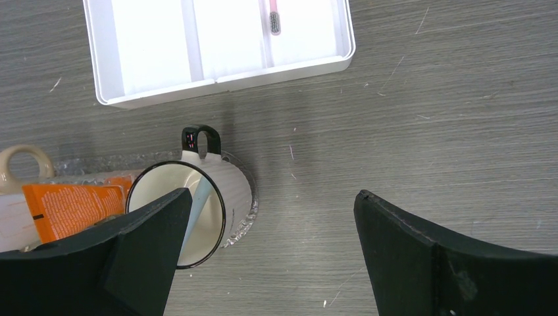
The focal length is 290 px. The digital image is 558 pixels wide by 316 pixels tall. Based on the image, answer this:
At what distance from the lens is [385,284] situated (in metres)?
0.109

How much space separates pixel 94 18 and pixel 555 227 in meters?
0.519

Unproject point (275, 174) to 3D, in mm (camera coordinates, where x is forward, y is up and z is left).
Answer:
(316, -14, 0)

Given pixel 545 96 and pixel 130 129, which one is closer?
pixel 545 96

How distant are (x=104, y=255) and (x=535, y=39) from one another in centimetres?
37.7

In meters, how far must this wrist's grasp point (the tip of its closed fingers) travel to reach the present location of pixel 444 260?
0.091

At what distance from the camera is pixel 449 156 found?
285 mm

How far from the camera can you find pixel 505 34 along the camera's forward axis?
0.271 m

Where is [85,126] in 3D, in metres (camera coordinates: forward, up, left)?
(0.353, 0.044, 0.238)

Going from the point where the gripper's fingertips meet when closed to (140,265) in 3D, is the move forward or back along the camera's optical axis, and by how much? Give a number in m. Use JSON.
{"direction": "back", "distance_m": 0.053}

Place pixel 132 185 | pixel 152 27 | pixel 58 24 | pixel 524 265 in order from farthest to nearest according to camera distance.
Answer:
pixel 58 24, pixel 152 27, pixel 132 185, pixel 524 265

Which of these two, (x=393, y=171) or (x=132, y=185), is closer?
(x=132, y=185)

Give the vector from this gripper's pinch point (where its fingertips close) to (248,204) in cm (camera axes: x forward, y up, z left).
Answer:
(14.7, -2.6, 2.5)

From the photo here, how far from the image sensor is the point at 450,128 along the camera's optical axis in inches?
11.18

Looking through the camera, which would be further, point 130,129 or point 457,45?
point 130,129

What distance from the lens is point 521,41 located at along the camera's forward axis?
26.9cm

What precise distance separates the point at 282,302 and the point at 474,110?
286mm

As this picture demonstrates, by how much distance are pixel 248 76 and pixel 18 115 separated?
324 mm

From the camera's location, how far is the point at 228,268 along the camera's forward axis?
0.331 meters

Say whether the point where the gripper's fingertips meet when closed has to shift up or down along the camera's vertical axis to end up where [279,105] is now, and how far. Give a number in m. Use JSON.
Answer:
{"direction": "up", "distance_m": 0.080}

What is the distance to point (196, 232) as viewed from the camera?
0.232 metres

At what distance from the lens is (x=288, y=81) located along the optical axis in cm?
30.9

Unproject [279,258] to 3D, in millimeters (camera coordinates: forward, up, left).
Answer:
(320, -109, -5)

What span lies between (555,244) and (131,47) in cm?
49.5

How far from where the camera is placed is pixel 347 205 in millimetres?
305

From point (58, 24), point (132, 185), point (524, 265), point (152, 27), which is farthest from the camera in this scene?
point (58, 24)
